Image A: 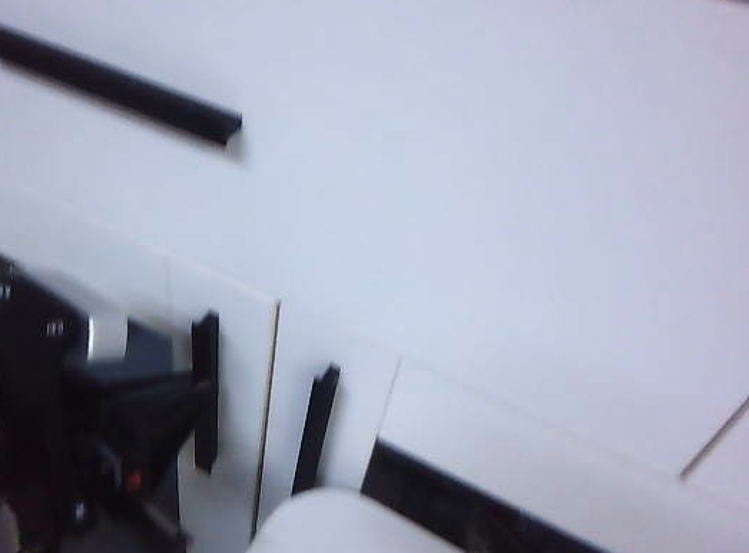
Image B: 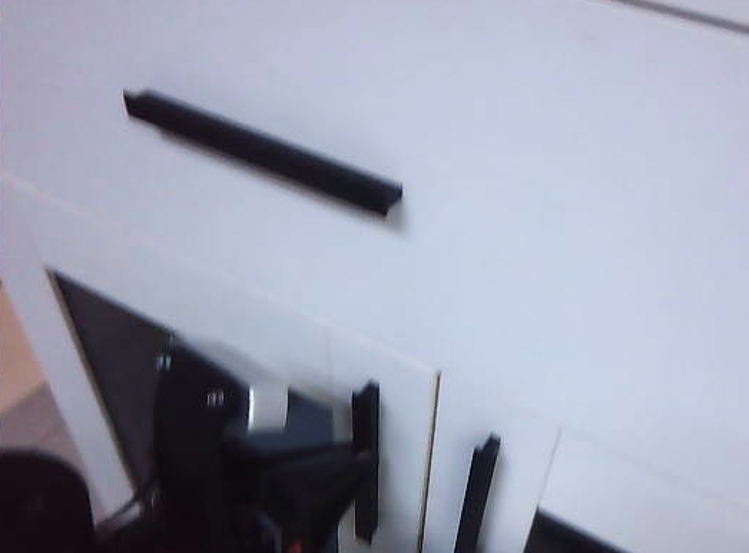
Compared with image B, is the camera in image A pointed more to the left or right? right
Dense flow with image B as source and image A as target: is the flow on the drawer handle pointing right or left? left
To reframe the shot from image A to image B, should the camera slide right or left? left
